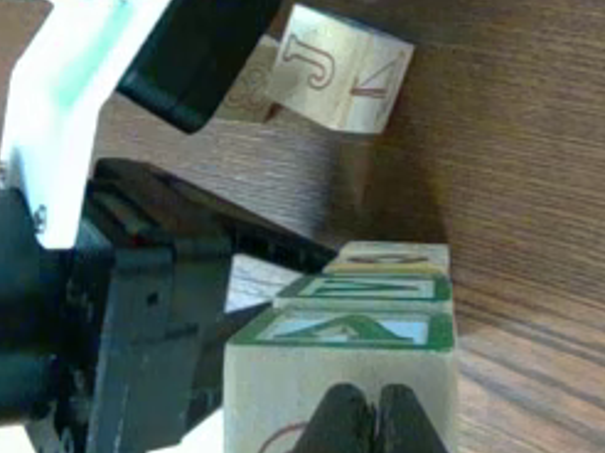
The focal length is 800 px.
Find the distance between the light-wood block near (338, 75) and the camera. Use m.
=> Its depth is about 0.235 m.
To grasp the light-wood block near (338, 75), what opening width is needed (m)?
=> 0.039 m wide.
